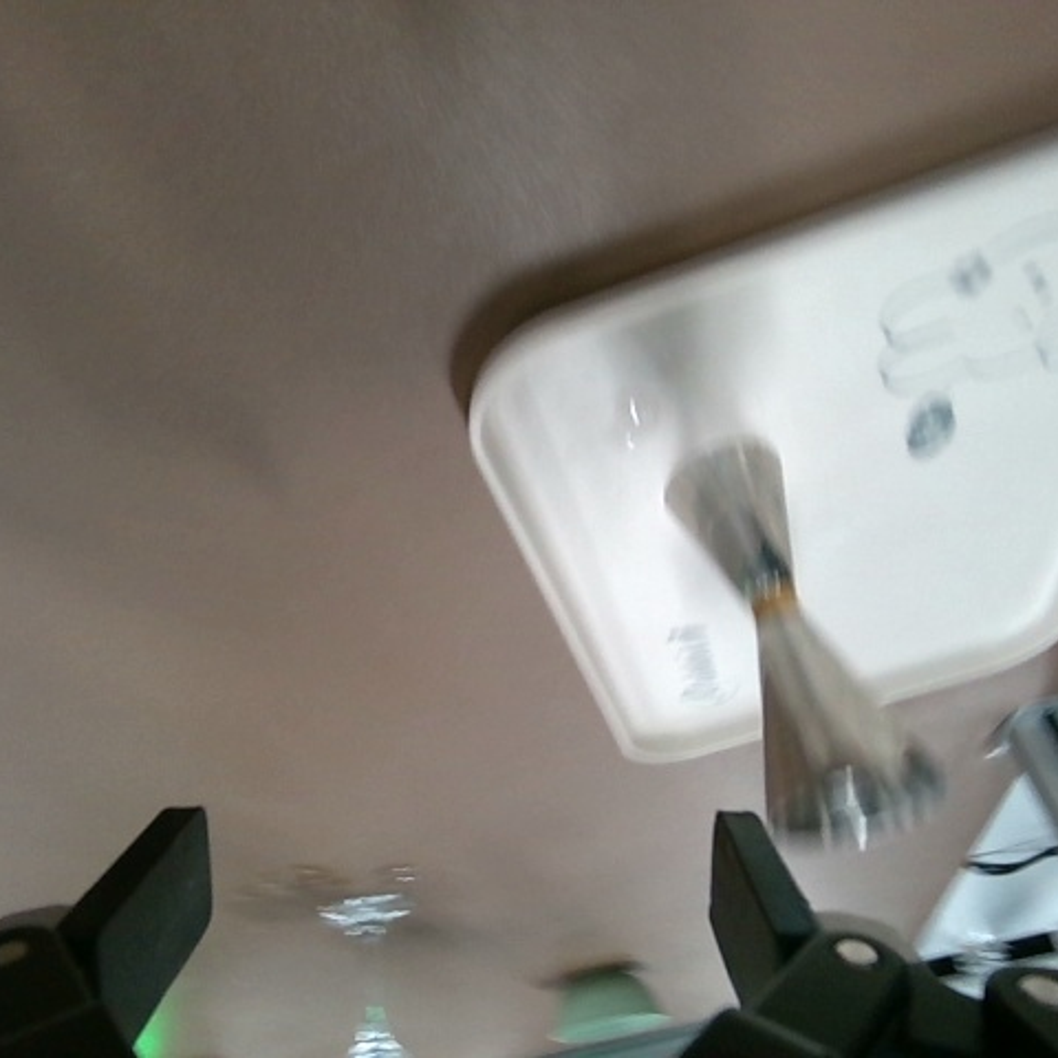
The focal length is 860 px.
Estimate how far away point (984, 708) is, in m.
0.505
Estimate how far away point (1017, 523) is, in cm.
34.3
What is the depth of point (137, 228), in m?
0.184
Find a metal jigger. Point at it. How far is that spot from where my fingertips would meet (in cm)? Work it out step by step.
Where the fingertips would meet: pixel (460, 861), depth: about 16.4 cm
Metal jigger: pixel (847, 772), depth: about 21.0 cm
Ahead = object depth - fingertip depth = 21.0 - 16.4 = 4.6 cm
Right of the fingertips: about 9.3 cm
Down from the fingertips: about -0.4 cm
Total distance = sqrt(ahead^2 + right^2 + down^2) = sqrt(4.6^2 + 9.3^2 + (-0.4)^2) = 10.4 cm
